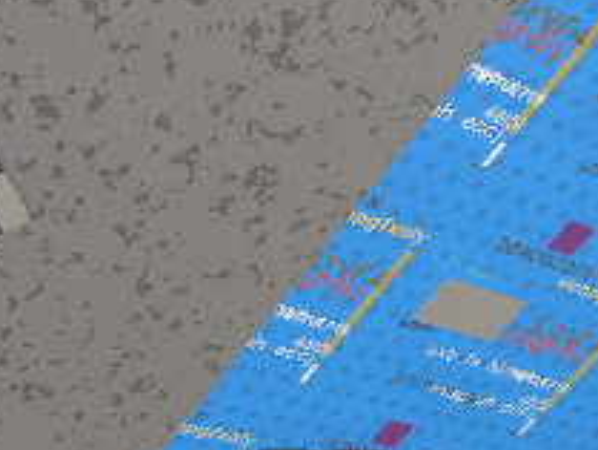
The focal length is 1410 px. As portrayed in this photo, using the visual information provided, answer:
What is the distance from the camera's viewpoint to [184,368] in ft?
1.007

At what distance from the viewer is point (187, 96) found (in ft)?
0.838

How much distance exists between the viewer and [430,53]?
0.263 m

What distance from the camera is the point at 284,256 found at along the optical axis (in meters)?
0.291

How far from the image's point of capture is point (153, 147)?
26.2cm

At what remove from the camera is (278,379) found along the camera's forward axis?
1550mm

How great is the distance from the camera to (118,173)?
26.4 centimetres
